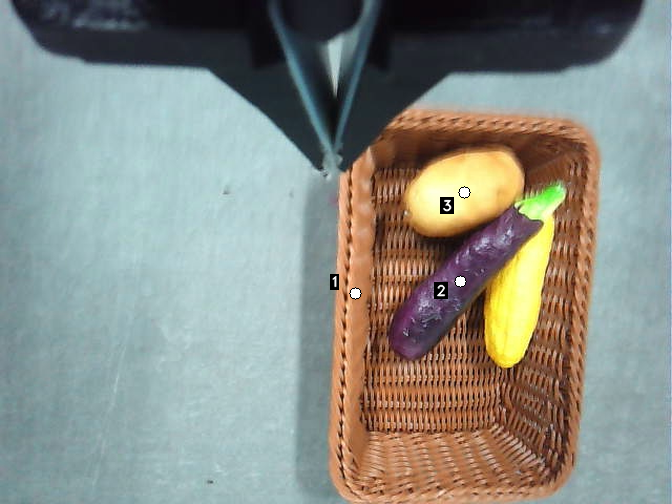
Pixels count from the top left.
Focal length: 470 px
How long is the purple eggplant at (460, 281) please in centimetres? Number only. 15.1
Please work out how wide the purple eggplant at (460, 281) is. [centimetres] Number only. 3.1
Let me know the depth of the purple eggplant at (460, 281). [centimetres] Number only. 34.4
